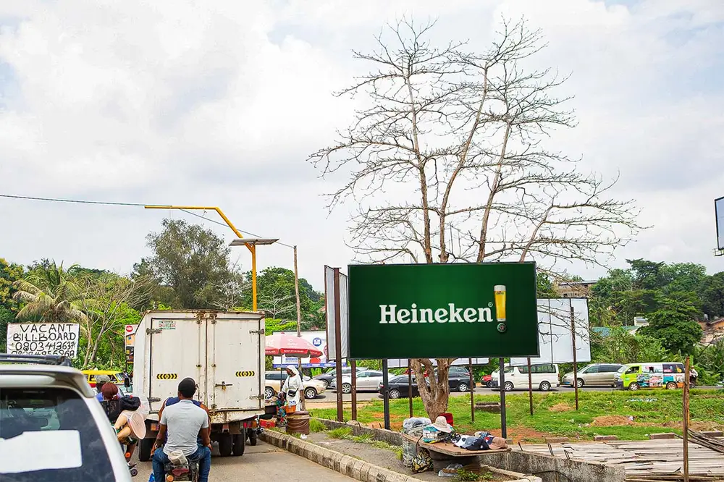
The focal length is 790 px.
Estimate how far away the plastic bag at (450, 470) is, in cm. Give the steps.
Edges: (437, 474), (462, 467)
True size ~ 36.7 cm
Size in the image = sqrt((462 - 437)**2 + (474 - 467)**2) = 26 px
Depth = focal length * true size / size in the image = 790 * 36.7 / 26 = 1115.1 cm
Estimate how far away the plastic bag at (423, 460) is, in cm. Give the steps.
Edges: (422, 448), (422, 472)
True size ~ 35.6 cm
Size in the image = 472 - 448 = 24 px
Depth = focal length * true size / size in the image = 790 * 35.6 / 24 = 1171.8 cm
